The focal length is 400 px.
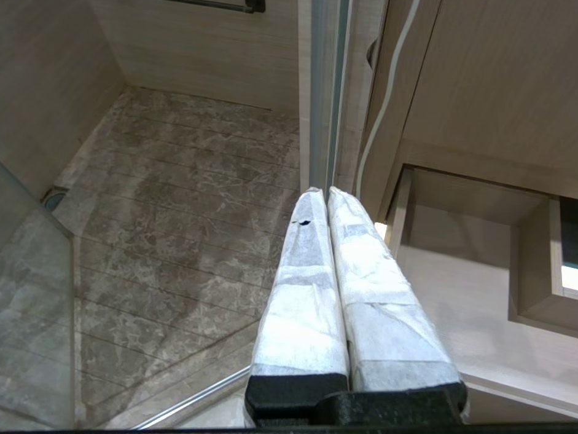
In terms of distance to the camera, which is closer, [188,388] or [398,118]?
[398,118]

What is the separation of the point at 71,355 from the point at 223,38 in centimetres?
87.6

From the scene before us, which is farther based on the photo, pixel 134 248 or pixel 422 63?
pixel 134 248

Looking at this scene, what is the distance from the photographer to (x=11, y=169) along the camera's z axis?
992 millimetres

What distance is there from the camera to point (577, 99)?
19.33 inches

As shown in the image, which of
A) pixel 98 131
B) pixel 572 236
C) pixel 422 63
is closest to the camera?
pixel 422 63

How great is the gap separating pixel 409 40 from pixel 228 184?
70.9cm

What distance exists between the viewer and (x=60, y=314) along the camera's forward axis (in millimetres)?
893

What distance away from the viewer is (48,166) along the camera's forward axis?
1.100m

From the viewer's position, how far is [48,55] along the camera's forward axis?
1024 mm

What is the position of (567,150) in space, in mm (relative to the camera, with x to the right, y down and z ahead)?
(395, -93, 559)

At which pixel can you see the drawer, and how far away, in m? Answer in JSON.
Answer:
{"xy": [461, 302], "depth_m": 0.718}

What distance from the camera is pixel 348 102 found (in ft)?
1.738

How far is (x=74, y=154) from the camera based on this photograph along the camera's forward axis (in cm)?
117.0

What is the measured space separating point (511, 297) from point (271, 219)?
58.2 centimetres

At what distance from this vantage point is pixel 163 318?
91.1cm

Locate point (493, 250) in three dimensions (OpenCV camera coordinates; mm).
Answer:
(396, 65, 765)

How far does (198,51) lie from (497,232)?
0.916 meters
